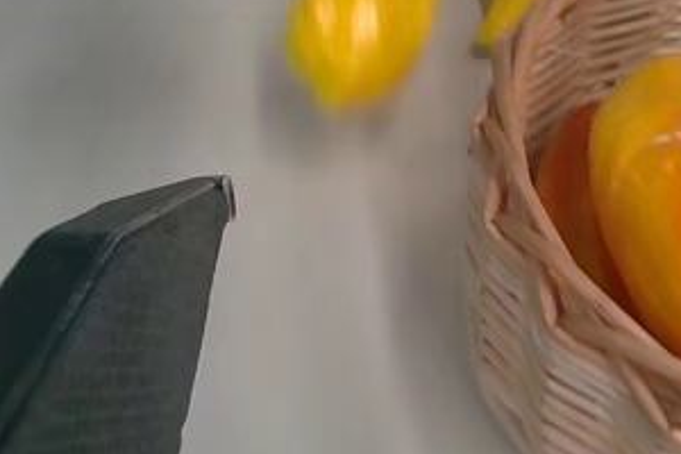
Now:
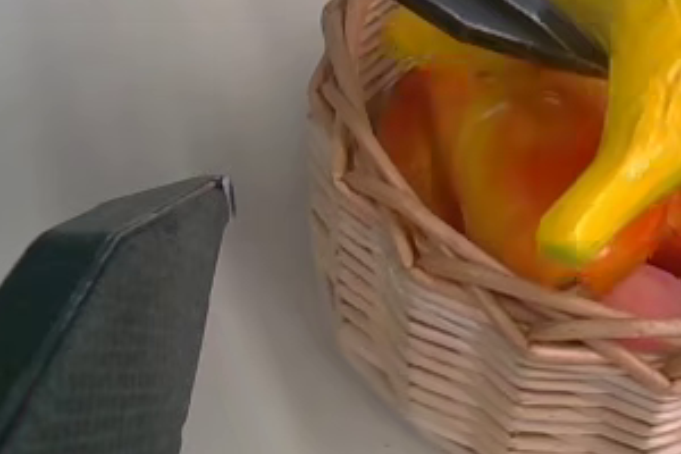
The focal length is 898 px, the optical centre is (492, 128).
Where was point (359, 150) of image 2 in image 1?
[514, 194]
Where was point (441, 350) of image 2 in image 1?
[578, 413]
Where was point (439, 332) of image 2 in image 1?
[577, 394]
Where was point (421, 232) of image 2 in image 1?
[568, 290]
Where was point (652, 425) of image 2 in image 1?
out of view
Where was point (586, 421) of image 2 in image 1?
out of view
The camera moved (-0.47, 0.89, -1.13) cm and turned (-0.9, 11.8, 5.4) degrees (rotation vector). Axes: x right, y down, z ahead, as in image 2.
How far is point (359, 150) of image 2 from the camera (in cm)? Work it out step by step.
In image 1: (514, 194)
Lens distortion: small
With the camera's turn undone = (514, 194) rotated by (0.9, -11.8, -5.4) degrees = (333, 187)
Shift in y = 187 - 150 = 37 px
Pixels from centre = 187 - 128 = 59 px
Depth = (focal length · move down - pixels from centre · move ahead) / shift = (898 · 0.89 - 59 · (-1.13)) / 37 = (799.22 - (-66.67)) / 37 = 865.89 / 37 = 23.4 cm
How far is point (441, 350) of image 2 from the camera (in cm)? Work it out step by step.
In image 1: (578, 413)
Lens distortion: small
With the camera's turn undone = (578, 413) rotated by (0.9, -11.8, -5.4) degrees = (418, 397)
Shift in y = 397 - 350 = 47 px
Pixels from centre = 397 - 128 = 269 px
Depth = (focal length · move down - pixels from centre · move ahead) / shift = (898 · 0.89 - 269 · (-1.13)) / 47 = (799.22 - (-303.97)) / 47 = 1103.19 / 47 = 23.5 cm
